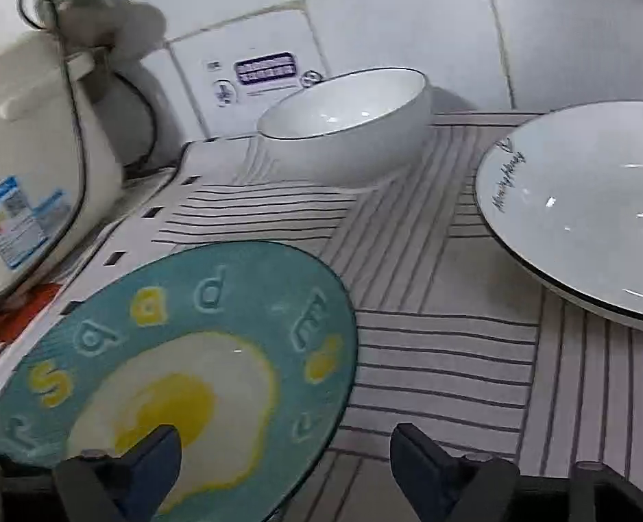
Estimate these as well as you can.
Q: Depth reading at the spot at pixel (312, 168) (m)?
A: 0.307 m
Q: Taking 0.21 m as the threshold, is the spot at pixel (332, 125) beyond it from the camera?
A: yes
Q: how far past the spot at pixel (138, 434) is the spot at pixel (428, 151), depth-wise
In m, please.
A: 0.142 m
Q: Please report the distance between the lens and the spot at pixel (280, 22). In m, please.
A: 0.397 m
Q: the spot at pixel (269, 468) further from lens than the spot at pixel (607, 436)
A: yes
